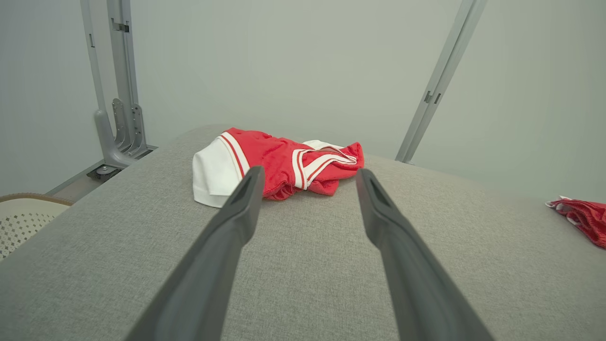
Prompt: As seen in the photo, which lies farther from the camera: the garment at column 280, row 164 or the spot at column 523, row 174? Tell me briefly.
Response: The spot at column 523, row 174.

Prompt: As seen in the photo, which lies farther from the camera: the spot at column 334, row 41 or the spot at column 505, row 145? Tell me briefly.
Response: The spot at column 505, row 145.

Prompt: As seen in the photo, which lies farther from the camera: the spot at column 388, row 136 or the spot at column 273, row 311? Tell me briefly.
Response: The spot at column 388, row 136.

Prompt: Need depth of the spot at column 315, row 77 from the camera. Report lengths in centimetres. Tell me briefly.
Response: Somewhere near 72 cm.

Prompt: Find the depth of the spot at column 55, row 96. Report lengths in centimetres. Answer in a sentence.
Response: I'd say 54 cm.

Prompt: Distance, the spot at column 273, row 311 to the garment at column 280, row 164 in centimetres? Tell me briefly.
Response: Just about 17 cm.

